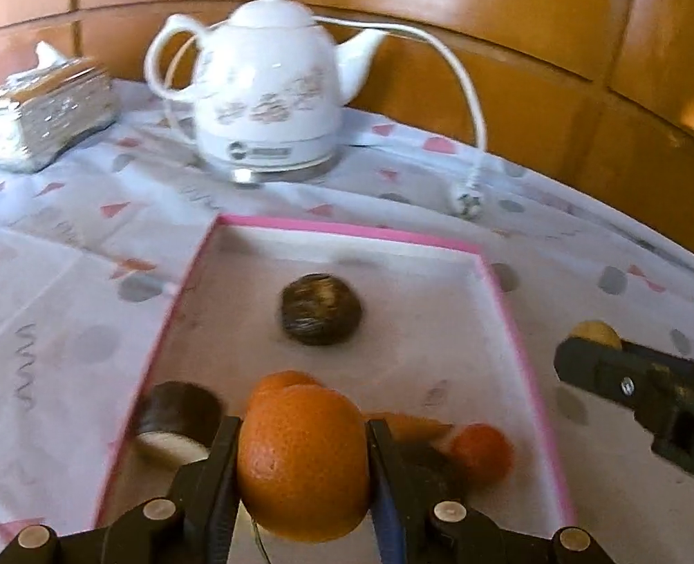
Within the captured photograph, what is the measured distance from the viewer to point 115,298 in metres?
0.243

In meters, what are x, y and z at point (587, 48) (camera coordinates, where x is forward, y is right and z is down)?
(0.377, 0.282, -0.271)

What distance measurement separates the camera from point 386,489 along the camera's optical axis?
0.083 meters

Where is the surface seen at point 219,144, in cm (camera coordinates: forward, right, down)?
(36.9, -11.6, -13.1)

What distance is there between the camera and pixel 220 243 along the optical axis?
282mm

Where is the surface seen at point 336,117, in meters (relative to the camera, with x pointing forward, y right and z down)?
(0.393, -0.008, -0.160)

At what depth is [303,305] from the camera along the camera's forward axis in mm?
228

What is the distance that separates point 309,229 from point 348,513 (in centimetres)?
22.1

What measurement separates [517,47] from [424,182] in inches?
8.04

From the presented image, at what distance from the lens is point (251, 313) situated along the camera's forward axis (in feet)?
0.814

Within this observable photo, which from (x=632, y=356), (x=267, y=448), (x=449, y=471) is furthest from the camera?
(x=449, y=471)

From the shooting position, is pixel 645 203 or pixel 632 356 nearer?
pixel 632 356

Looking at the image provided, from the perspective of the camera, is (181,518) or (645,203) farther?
(645,203)

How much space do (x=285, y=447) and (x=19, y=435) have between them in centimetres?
16.8

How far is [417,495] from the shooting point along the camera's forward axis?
8.0cm

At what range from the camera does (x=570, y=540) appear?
6.2 cm

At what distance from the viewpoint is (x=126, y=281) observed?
0.846 feet

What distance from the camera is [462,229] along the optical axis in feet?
1.118

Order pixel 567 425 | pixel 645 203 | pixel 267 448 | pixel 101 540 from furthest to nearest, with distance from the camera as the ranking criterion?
1. pixel 645 203
2. pixel 567 425
3. pixel 267 448
4. pixel 101 540

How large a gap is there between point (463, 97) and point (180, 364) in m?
0.431

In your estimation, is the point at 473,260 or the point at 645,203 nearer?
the point at 473,260

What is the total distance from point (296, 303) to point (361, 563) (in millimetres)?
137

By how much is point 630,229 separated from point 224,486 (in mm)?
554
